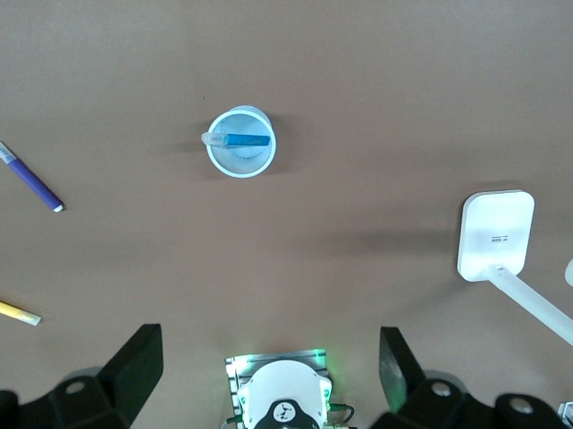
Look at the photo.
| offset from gripper axis to the bright blue marker at <243, 139> | Left 0.06 m, then up 0.10 m |
| the bright blue marker at <243, 139> depth along approach from the jaw tips | 0.38 m |
